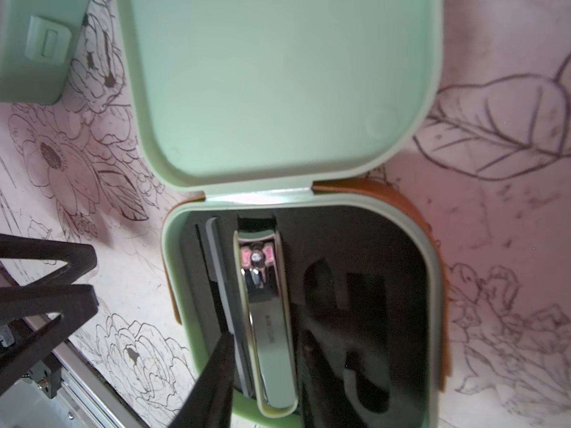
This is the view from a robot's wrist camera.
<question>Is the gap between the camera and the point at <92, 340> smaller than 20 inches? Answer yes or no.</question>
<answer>yes</answer>
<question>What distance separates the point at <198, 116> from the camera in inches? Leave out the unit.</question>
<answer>3.2</answer>
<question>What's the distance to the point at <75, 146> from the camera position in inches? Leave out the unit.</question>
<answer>5.5</answer>
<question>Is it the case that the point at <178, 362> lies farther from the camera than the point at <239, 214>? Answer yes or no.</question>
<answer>yes</answer>
